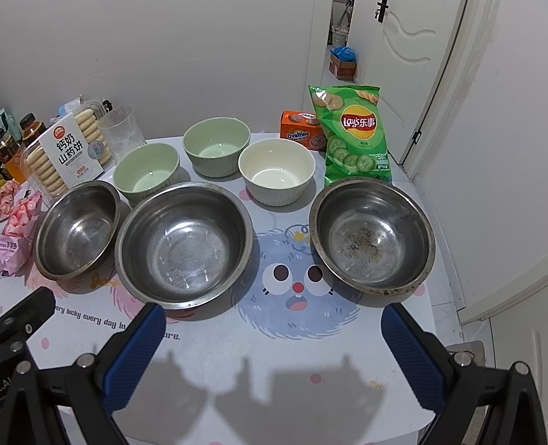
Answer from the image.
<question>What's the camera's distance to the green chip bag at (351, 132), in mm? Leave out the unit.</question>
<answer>370</answer>
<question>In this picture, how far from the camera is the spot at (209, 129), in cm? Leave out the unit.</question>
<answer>43.5</answer>
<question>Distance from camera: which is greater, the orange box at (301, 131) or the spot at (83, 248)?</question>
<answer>orange box at (301, 131)</answer>
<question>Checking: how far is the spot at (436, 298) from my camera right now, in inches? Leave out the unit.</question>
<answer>41.0</answer>
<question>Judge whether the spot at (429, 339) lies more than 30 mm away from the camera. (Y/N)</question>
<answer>Y</answer>
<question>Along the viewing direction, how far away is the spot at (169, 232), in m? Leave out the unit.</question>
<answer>0.352</answer>
